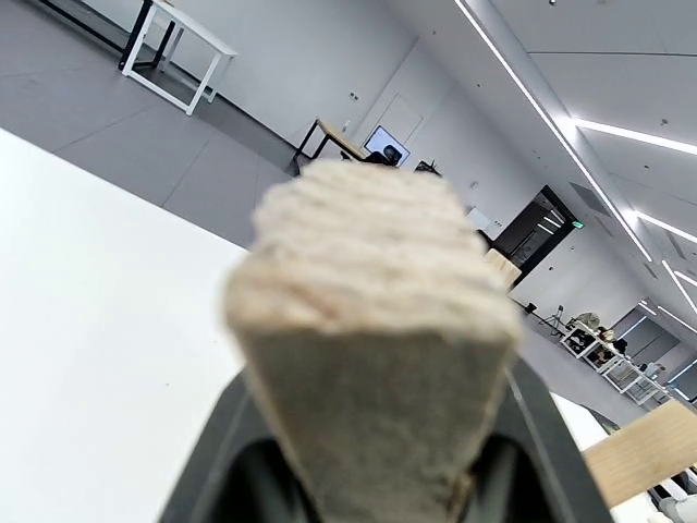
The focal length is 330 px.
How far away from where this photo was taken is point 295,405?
5.2cm

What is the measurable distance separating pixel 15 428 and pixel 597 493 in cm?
30.1

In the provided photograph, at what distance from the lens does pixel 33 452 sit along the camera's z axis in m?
0.199

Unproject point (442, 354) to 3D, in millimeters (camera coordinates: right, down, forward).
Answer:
(11, 10, 46)

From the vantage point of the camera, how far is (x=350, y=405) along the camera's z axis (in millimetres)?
50

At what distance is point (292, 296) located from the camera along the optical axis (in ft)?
0.149

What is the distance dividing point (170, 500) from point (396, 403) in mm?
36

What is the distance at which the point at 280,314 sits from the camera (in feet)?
0.145

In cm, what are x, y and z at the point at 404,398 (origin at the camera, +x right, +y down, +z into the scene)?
(0.6, 1.8, 4.9)

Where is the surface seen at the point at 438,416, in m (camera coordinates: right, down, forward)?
(0.012, 0.022, 0.052)

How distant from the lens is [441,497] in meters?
0.063

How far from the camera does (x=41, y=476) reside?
193 mm

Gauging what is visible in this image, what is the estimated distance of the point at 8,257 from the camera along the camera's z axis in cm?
28.7

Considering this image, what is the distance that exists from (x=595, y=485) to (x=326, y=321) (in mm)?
49

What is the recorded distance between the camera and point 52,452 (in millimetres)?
206
